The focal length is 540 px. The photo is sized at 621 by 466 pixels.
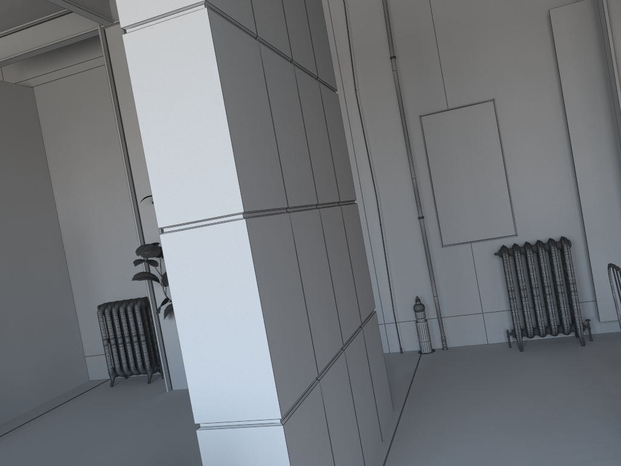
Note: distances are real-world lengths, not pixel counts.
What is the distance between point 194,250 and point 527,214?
394 cm

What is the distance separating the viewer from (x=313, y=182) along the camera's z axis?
3028 millimetres

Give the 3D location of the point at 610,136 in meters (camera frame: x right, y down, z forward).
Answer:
(2.65, -0.85, 4.74)

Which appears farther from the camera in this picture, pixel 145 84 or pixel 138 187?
pixel 138 187

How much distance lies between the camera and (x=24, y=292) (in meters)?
6.11

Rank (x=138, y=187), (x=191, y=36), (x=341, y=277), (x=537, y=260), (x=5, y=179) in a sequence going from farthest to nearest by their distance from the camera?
(x=5, y=179) > (x=138, y=187) > (x=537, y=260) > (x=341, y=277) > (x=191, y=36)

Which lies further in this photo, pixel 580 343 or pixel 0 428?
pixel 0 428

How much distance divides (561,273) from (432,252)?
1218mm

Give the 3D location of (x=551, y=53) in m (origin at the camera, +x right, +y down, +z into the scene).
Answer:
(2.23, -1.66, 4.98)

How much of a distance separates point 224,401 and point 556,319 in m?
3.72

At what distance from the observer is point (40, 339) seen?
20.4 feet

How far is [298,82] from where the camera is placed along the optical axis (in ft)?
10.0

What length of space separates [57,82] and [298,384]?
19.1 ft

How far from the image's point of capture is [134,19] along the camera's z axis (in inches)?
84.6

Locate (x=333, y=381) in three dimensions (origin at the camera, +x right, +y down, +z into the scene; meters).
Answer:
(0.12, 0.77, 2.79)

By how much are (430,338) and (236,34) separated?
3989 millimetres

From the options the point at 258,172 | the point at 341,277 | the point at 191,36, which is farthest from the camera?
the point at 341,277

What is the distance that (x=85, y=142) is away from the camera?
657 centimetres

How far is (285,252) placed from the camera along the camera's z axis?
243cm

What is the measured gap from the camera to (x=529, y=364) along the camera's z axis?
14.9 feet

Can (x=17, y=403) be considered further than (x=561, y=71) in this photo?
Yes

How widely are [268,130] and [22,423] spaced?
474cm

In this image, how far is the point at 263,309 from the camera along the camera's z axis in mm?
2102
